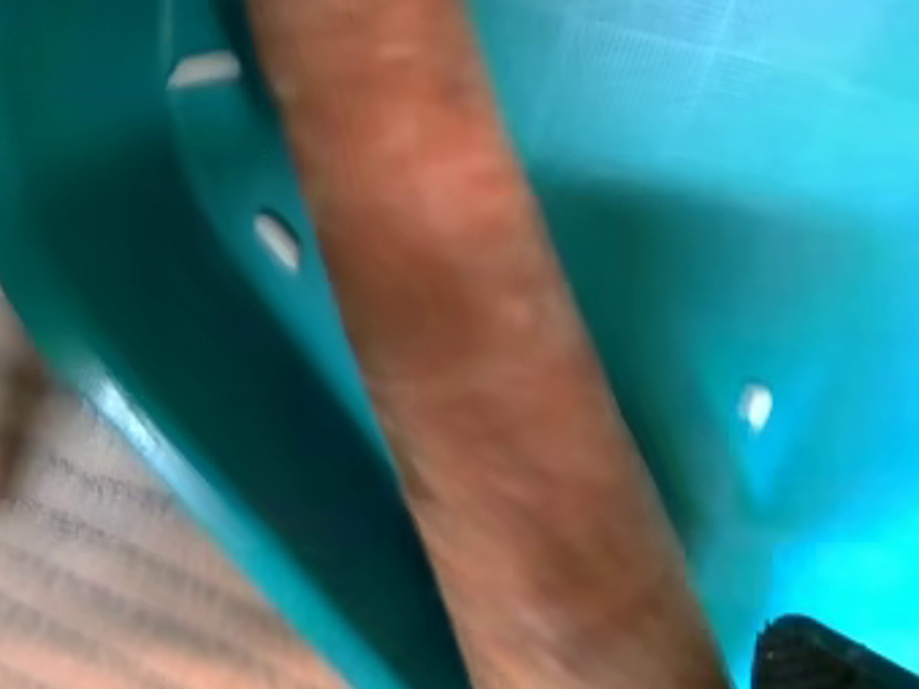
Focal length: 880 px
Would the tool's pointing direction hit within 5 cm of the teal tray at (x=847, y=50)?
no
